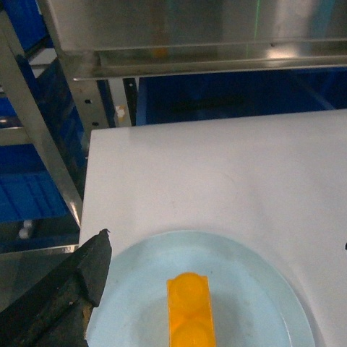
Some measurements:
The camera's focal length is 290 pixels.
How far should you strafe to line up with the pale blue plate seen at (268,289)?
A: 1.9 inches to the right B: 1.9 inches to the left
A
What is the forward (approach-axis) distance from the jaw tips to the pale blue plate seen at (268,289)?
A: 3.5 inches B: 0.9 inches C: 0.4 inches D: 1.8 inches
A
